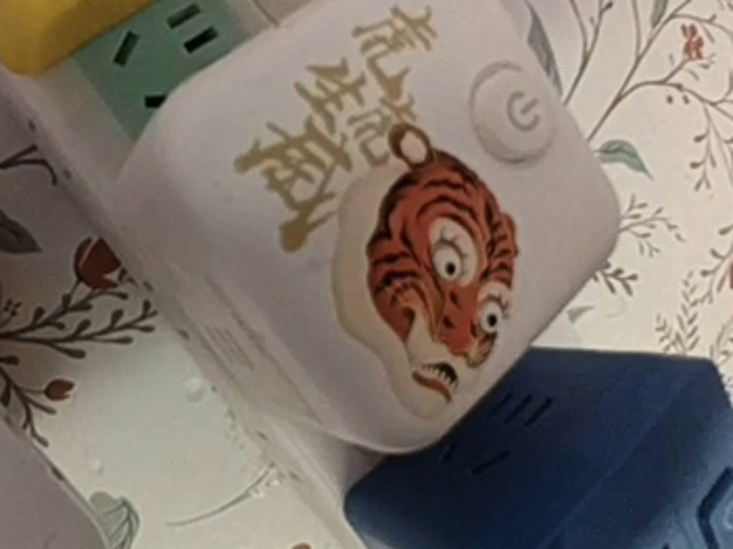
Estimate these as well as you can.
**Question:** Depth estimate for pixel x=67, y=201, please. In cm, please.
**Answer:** Maybe 15.2 cm.

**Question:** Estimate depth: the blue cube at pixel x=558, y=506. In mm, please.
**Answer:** The blue cube at pixel x=558, y=506 sits about 108 mm away.

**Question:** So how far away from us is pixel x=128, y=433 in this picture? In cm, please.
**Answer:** About 15.6 cm from the camera.

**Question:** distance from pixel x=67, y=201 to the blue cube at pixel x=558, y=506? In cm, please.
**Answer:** Approximately 12.1 cm.

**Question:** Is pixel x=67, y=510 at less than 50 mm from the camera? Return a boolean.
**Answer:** False

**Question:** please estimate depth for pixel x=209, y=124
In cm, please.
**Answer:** Close to 7.9 cm.

